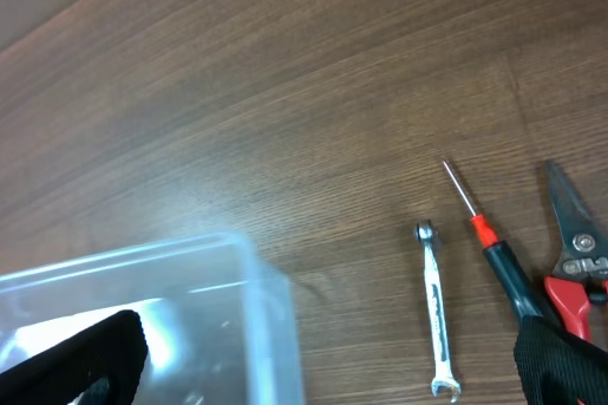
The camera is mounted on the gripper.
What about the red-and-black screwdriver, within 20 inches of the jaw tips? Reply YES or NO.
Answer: YES
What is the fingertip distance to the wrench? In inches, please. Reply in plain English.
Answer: 7.1 inches in a straight line.
